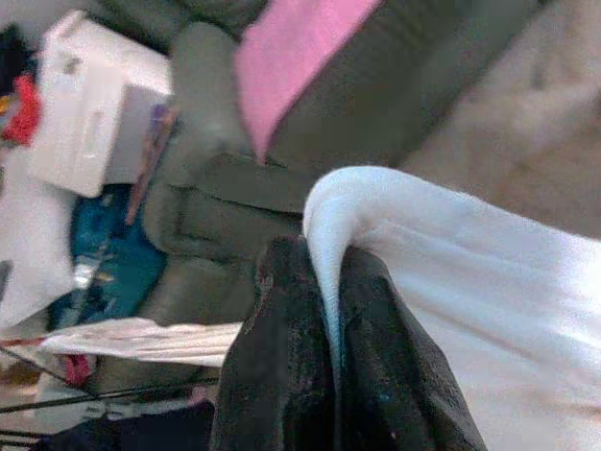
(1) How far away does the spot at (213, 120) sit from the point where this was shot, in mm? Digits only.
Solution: 932
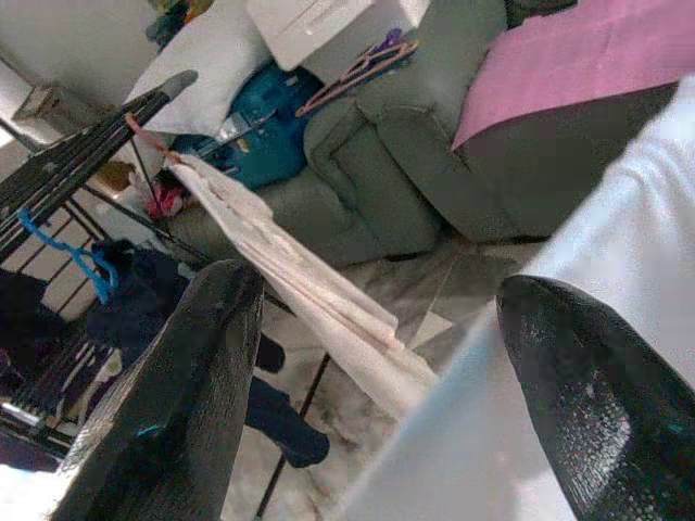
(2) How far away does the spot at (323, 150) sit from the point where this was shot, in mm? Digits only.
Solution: 1107
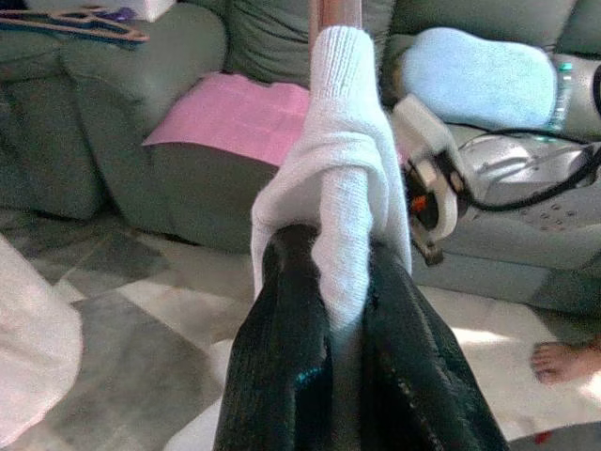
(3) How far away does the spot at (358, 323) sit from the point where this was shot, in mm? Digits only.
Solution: 63
